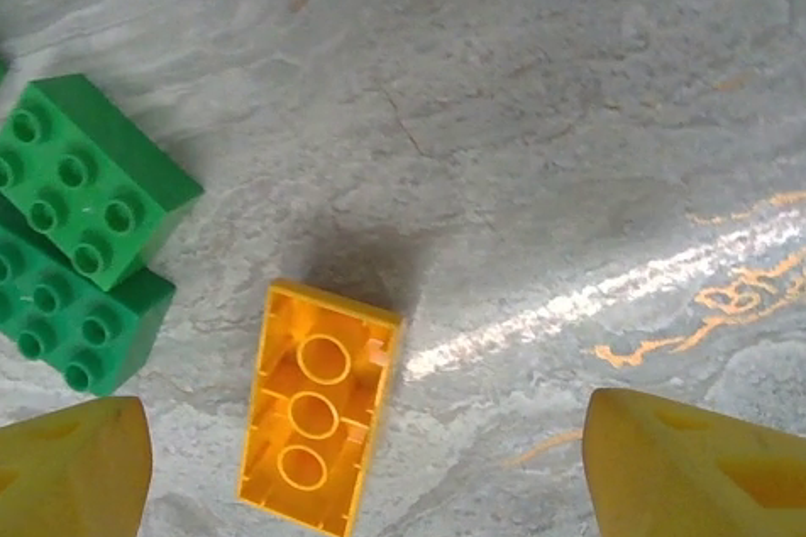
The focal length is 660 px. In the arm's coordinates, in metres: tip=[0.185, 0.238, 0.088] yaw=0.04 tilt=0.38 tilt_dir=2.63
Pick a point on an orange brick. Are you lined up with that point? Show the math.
Orange brick: pixel (317, 409)
Spot straight below the gripper: (463, 253)
Offset right in the image ≈ -0.033 m
Offset up in the image ≈ -0.038 m
Image right, in the arm's axes = (cos(yaw), sin(yaw)) = (cos(0.04), sin(0.04)) = (0.999, 0.040)
Image up, in the arm's axes = (-sin(yaw), cos(yaw)) = (-0.040, 0.999)
Move = offset right · image right + offset up · image up = -0.033 · (0.999, 0.040) + (-0.038) · (-0.040, 0.999) = (-0.031, -0.039) m
Target = tip + move = (0.185, 0.238) + (-0.031, -0.039) = (0.154, 0.199) m
Length of the move = √((-0.031)² + (-0.039)²) = 0.050 m
Lined up (within 0.02 m)? 0.050 ≥ 0.02, so no
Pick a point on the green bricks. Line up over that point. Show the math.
Green bricks: pixel (73, 195)
Spot straight below the gripper: (463, 253)
Offset right in the image ≈ -0.097 m
Offset up in the image ≈ 0.014 m
Image right, in the arm's axes = (cos(yaw), sin(yaw)) = (cos(0.04), sin(0.04)) = (0.999, 0.040)
Image up, in the arm's axes = (-sin(yaw), cos(yaw)) = (-0.040, 0.999)
Move = offset right · image right + offset up · image up = -0.097 · (0.999, 0.040) + 0.014 · (-0.040, 0.999) = (-0.097, 0.010) m
Target = tip + move = (0.185, 0.238) + (-0.097, 0.010) = (0.088, 0.248) m
Length of the move = √((-0.097)² + 0.010²) = 0.098 m
Lined up to begin with (within 0.02 m)? 0.098 ≥ 0.02, so no
